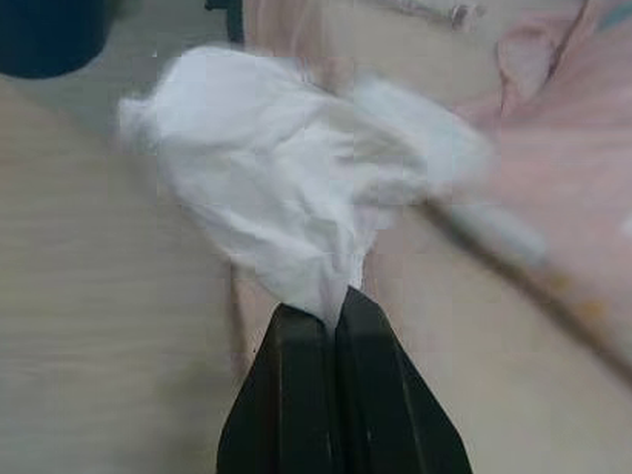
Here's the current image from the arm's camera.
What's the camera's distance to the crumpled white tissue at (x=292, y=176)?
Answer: around 9.9 centimetres
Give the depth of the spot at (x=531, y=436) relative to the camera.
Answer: around 35.1 centimetres
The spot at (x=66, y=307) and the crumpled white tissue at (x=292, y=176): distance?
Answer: around 75.4 centimetres
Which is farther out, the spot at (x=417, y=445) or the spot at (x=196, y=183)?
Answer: the spot at (x=196, y=183)
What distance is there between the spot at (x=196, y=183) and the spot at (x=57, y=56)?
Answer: around 89.1 centimetres
